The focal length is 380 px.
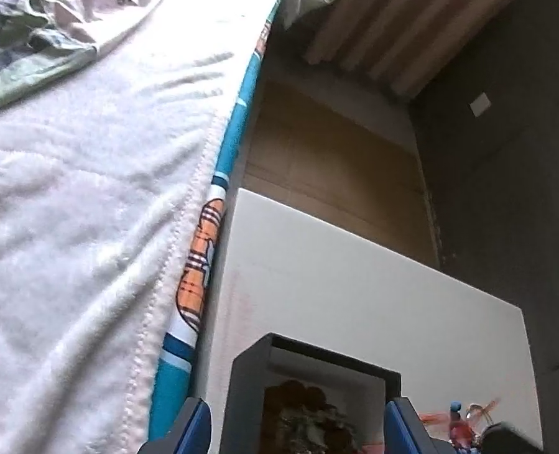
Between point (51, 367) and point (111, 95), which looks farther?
point (111, 95)

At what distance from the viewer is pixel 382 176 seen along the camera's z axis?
4.351 feet

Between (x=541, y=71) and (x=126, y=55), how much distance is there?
1295 mm

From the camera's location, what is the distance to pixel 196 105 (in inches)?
15.16

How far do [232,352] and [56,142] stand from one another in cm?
22.8

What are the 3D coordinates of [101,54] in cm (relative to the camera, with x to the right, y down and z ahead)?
(-19.5, -20.1, 36.4)

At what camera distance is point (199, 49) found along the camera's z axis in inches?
17.92

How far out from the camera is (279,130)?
47.11 inches

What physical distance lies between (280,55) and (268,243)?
134.3 centimetres

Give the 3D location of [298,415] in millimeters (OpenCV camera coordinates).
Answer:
(12, 126, 236)

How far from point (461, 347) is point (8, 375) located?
42.1 centimetres

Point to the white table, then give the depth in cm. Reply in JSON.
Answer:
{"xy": [416, 309], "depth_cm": 37.0}

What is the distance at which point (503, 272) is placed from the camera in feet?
3.079

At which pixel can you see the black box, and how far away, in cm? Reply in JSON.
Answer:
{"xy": [238, 433], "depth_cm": 19.5}

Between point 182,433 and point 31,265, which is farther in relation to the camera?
point 31,265

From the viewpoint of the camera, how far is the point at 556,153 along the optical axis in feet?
2.942

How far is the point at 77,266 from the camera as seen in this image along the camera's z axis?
237mm

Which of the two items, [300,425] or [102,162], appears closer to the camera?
[300,425]

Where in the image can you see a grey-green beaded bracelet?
[308,429]

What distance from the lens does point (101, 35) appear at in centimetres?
37.1
